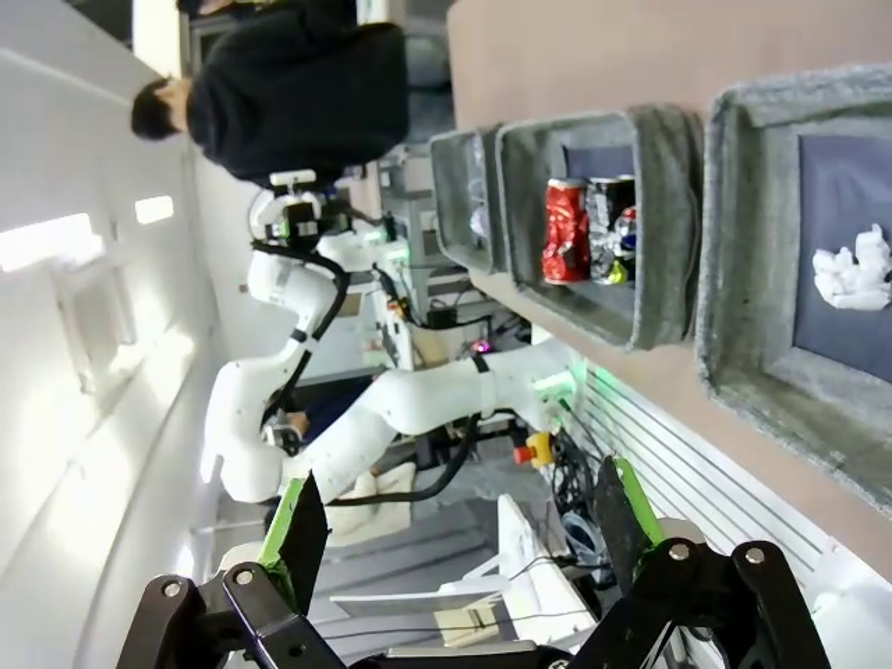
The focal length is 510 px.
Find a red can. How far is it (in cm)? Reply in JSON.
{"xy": [567, 254], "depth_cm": 59.3}
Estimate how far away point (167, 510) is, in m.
2.869
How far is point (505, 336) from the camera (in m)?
2.936
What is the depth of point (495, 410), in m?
1.015
